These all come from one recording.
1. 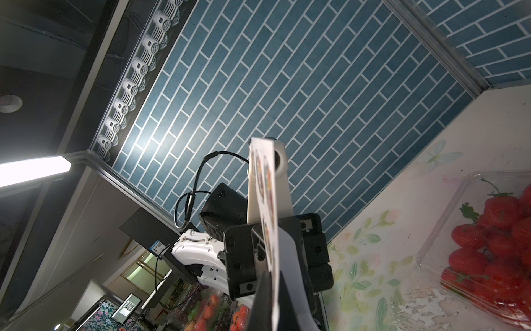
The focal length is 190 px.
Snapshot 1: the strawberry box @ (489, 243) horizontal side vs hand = Right
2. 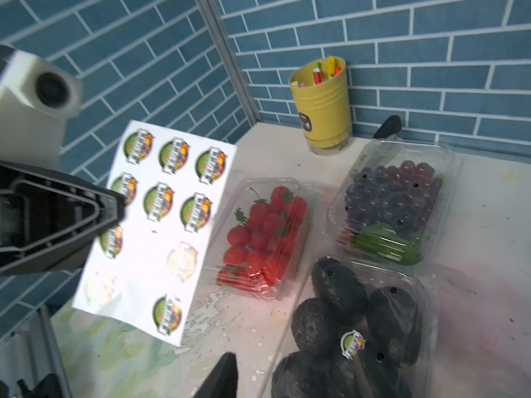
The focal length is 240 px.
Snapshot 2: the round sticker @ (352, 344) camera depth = 24.3 centimetres
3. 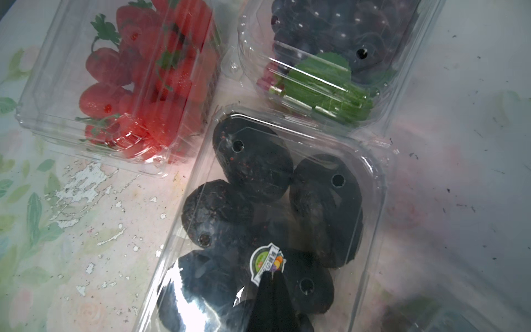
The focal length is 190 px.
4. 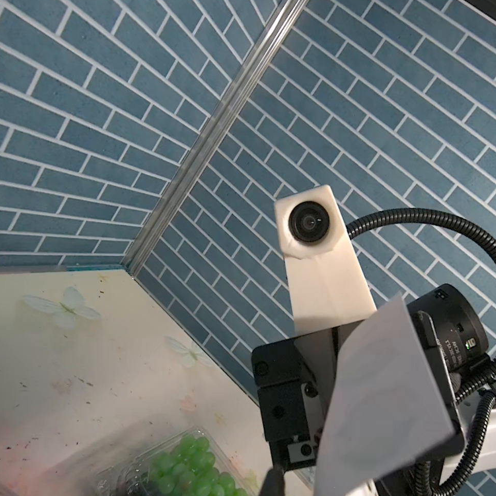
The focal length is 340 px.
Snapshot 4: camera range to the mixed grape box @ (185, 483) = 8.6 centimetres
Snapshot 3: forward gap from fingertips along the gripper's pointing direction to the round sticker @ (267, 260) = 2.4 centimetres
